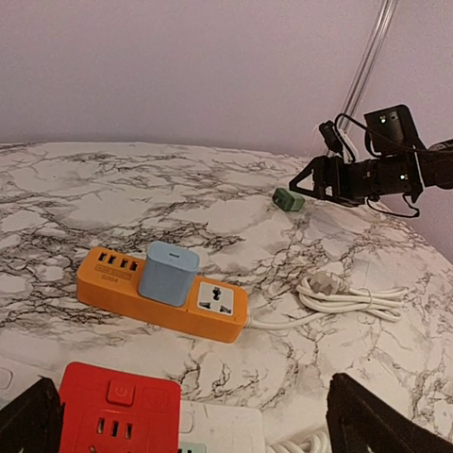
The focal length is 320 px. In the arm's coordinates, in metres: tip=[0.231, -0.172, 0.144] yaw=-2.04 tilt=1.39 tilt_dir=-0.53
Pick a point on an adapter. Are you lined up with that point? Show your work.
Adapter: pixel (213, 313)
Going straight down, the gripper lands at: (163, 442)
Offset right in the picture ~ 0.050 m
Offset up in the picture ~ 0.138 m
Picture right, in the arm's axes = (cos(yaw), sin(yaw)) = (cos(-2.04), sin(-2.04)) = (-0.452, -0.892)
Picture up, in the arm's axes = (-sin(yaw), cos(yaw)) = (0.892, -0.452)
Move = offset right * picture right + offset up * picture up = 0.050 * (-0.452, -0.892) + 0.138 * (0.892, -0.452) = (0.100, -0.107) m
Goal = tip + move = (0.231, -0.172) + (0.100, -0.107) = (0.331, -0.279) m
Length of the move = sqrt(0.100**2 + (-0.107)**2) = 0.146 m
Lined up (within 0.02 m)? 0.146 >= 0.02, so no
